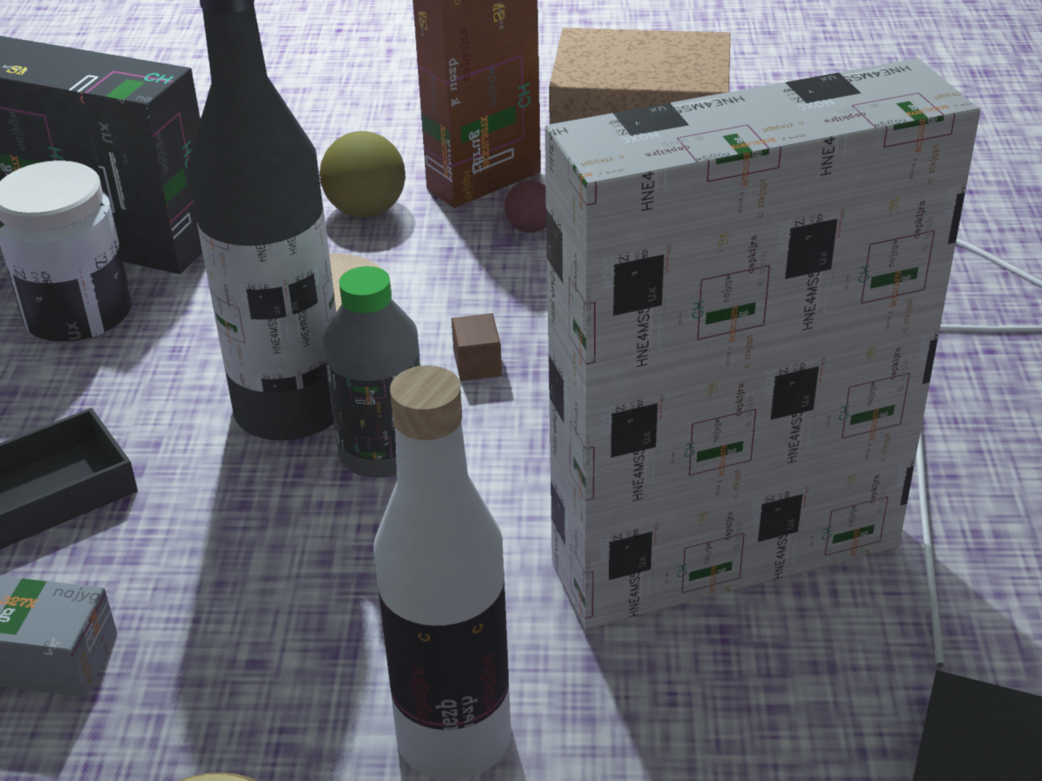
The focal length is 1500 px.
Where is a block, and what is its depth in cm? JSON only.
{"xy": [477, 346], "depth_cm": 99.5}
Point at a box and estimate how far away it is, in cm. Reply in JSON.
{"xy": [744, 329], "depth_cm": 73.6}
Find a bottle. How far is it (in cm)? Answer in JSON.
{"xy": [441, 590], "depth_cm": 67.1}
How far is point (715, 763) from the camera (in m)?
0.762
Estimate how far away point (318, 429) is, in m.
0.972
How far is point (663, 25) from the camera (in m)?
1.435
